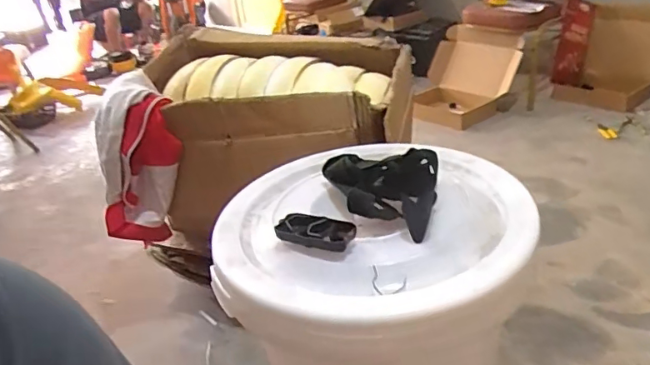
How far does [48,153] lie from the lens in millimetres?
2494

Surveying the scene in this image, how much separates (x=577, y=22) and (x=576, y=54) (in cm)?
19.4

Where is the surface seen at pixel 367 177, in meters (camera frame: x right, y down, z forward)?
(0.064, -0.007, 0.771)

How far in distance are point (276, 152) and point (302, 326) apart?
53.2cm

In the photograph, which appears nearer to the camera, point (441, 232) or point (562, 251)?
point (441, 232)

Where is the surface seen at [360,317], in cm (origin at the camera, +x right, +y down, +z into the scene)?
(4.0, 15.3, 57.7)

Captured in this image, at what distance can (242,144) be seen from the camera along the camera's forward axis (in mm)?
1084

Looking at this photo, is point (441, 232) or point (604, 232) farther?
point (604, 232)

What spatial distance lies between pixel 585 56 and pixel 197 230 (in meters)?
2.13

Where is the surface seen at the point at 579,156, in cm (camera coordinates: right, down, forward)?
(93.5, -9.6, 186.5)

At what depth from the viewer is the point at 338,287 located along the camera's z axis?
2.049 ft

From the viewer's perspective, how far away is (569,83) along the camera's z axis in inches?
104.27

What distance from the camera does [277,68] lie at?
1.25 m

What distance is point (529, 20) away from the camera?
2280mm

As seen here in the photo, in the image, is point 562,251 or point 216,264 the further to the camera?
point 562,251

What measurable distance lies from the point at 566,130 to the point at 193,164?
1.58 meters

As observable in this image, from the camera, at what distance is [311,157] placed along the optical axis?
951mm

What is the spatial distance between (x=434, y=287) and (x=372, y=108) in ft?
1.60

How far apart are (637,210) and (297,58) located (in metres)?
1.16

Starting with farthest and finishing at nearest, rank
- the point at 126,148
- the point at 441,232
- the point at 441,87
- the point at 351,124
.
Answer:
the point at 441,87 → the point at 126,148 → the point at 351,124 → the point at 441,232

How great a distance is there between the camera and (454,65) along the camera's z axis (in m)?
2.53

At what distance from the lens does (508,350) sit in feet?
3.77

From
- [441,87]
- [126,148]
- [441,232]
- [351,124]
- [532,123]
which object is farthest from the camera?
[441,87]
